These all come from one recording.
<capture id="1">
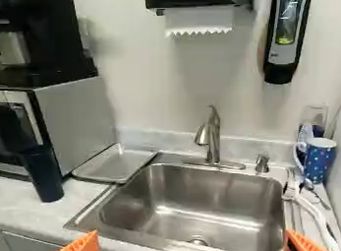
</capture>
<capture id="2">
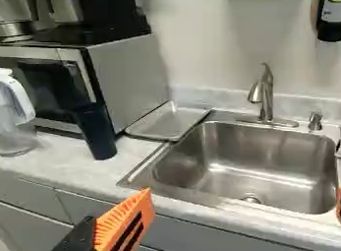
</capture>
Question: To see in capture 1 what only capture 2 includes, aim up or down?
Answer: down

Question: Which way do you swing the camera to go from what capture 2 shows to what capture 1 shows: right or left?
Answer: right

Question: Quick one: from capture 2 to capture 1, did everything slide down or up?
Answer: down

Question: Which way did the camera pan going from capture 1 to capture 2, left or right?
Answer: left

